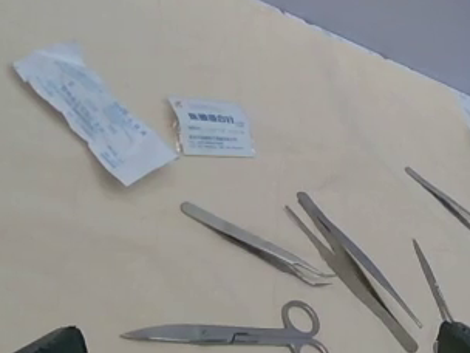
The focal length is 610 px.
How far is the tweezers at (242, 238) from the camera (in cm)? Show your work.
True size ≈ 11.6 cm
Endpoints: (180, 206), (328, 283)
Apparent size = √((328 − 180)² + (283 − 206)²) = 167 px
Distance from the camera = focal length × true size ÷ apparent size = 610 × 11.6 ÷ 167 = 42.4 cm
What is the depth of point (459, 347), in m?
0.130
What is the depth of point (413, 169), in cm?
59.6
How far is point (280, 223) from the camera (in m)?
0.430
